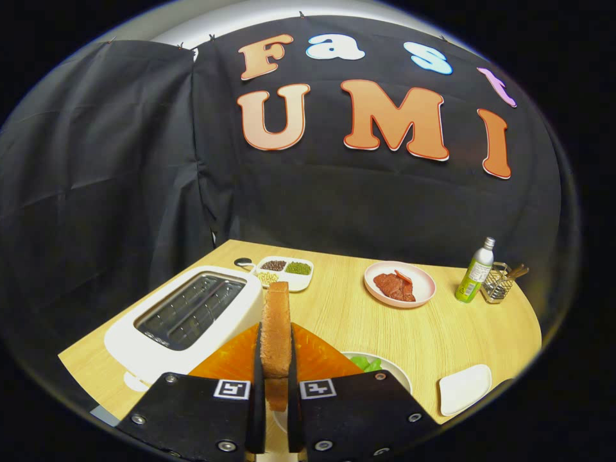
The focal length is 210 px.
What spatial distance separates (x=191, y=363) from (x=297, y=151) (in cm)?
80.1

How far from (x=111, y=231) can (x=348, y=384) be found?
881mm

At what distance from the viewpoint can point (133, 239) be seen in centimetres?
63.4

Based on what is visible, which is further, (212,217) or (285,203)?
(212,217)

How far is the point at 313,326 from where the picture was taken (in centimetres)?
38.2

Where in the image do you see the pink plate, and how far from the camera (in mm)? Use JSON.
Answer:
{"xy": [418, 282], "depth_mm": 538}

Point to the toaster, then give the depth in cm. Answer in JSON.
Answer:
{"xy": [181, 321], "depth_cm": 17.6}

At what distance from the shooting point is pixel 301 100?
66.1 centimetres

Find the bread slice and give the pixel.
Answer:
(276,330)

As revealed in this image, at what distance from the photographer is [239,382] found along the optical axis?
0.059m

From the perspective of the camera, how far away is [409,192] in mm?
674

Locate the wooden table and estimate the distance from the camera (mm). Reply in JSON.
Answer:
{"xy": [437, 333], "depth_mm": 339}

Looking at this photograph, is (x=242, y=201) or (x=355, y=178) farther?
(x=242, y=201)

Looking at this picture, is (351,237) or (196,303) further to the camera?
(351,237)

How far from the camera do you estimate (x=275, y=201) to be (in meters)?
0.882

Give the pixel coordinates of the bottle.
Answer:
(474, 269)

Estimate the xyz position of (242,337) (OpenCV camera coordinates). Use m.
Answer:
(-0.038, 0.076, 0.109)

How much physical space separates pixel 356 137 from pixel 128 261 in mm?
1034

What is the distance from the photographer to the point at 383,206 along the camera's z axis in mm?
726

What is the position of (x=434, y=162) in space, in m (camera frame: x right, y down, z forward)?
(0.447, -0.271, 0.599)

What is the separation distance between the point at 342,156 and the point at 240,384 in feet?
2.515

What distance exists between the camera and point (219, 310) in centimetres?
20.1
